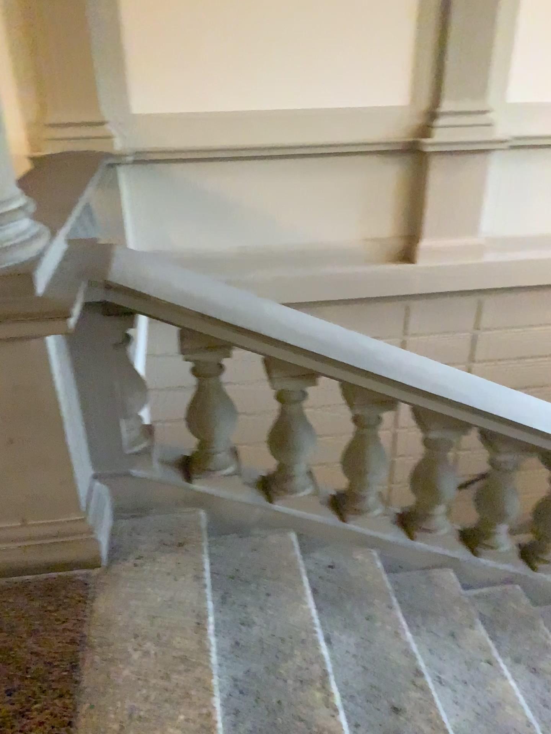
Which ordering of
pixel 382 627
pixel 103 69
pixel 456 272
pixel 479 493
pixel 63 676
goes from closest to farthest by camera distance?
pixel 63 676 < pixel 382 627 < pixel 479 493 < pixel 103 69 < pixel 456 272

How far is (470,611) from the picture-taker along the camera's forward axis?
2.40 meters

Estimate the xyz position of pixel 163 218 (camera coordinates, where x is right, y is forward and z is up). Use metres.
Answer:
(-0.80, 4.39, 1.02)

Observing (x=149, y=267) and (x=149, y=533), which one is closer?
(x=149, y=267)

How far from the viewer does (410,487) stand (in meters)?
2.65

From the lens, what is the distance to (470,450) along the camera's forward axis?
2.44 metres

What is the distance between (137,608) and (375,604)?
882 millimetres

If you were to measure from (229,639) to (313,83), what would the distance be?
3.60 metres

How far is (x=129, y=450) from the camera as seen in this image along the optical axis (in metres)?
2.07

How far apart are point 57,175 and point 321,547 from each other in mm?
2656

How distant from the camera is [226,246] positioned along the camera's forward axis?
14.9 feet

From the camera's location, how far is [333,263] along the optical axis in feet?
15.2

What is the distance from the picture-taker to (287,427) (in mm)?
2184

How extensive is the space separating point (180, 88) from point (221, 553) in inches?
124

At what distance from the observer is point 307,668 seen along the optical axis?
70.3 inches

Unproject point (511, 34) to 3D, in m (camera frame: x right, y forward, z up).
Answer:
(1.64, 4.20, 2.25)

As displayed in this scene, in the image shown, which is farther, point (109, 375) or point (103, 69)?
point (103, 69)

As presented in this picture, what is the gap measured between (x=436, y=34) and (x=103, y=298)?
3451mm

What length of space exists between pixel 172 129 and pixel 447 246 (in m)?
2.23

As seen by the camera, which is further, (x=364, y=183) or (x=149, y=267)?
(x=364, y=183)

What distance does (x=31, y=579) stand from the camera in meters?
1.89

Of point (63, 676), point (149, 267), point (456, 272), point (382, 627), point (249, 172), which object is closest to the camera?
point (63, 676)

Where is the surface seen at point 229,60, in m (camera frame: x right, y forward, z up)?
(-0.29, 4.01, 1.97)
